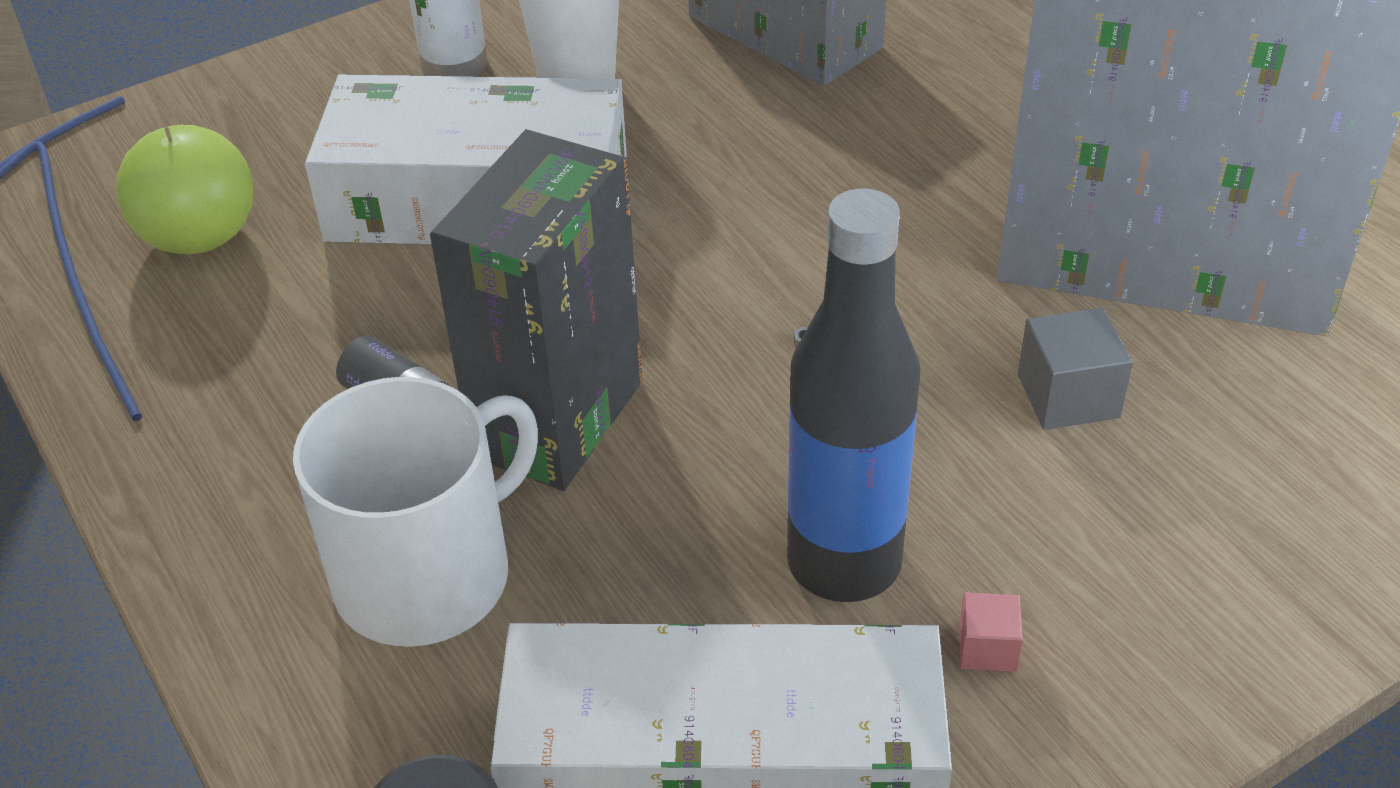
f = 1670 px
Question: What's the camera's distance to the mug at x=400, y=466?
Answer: approximately 871 millimetres

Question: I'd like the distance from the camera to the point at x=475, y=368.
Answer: approximately 867 millimetres

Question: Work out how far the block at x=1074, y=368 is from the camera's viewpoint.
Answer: approximately 899 millimetres

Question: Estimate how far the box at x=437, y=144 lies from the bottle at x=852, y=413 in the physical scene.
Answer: approximately 392 millimetres

